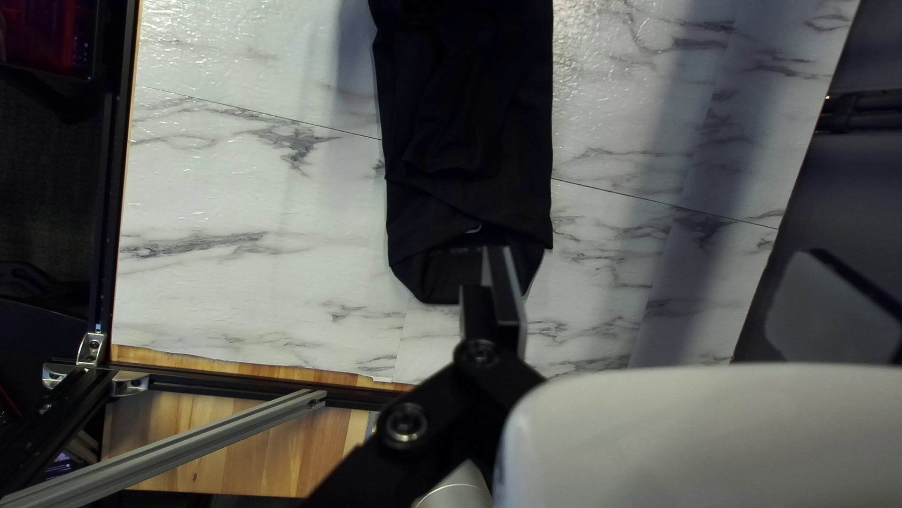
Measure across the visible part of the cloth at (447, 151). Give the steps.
Physical size ≈ 18.7 cm
Endpoints: (383, 151), (551, 151)
Apparent size = 551 - 383 = 168 px
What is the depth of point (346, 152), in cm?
52.6
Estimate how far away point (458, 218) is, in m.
0.531
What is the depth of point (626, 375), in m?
0.079
